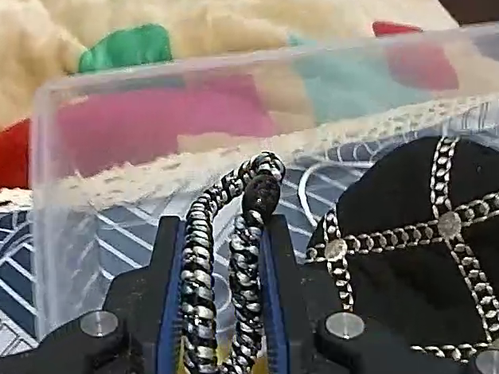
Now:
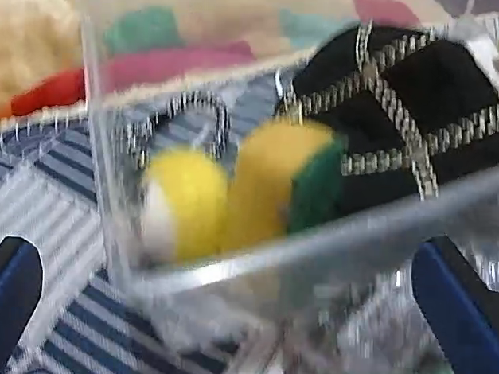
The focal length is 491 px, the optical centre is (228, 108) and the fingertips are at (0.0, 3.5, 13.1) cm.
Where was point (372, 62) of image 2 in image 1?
[453, 216]
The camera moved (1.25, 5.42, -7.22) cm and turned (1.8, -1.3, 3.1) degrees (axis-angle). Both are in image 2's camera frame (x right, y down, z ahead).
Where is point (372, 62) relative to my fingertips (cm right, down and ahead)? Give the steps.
Match in image 1: (453, 216)
Lens distortion: large, but it has little effect on this depth
Without the rotation = (453, 216) rotated by (-1.8, 1.3, -3.1) degrees = (474, 221)
Disparity in y = 221 - 62 = 159 px
Pixels from centre = 221 - 108 = 113 px
Depth = (focal length * move down - pixels from centre * move ahead) / disparity = (491 * 5.42 - 113 * (-7.22)) / 159 = (2661.22 - (-815.86)) / 159 = 3477.08 / 159 = 21.9 cm
Right of the camera: about 6.6 cm
Down from the camera: about -2.1 cm
From the fingertips = (right, down, depth) - fingertips = (6.6, -2.1, 21.9) - (0.0, 3.5, 13.1) = (6.6, -5.6, 8.8) cm
Between the fingers? no
